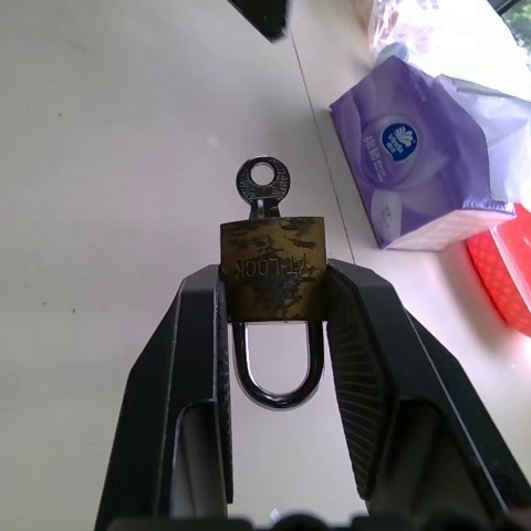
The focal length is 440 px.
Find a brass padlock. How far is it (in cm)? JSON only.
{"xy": [272, 270], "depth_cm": 9.3}
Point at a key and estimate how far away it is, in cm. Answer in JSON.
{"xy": [261, 184], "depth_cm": 11.1}
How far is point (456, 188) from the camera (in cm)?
25.2
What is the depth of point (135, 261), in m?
0.189
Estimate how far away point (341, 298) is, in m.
0.085
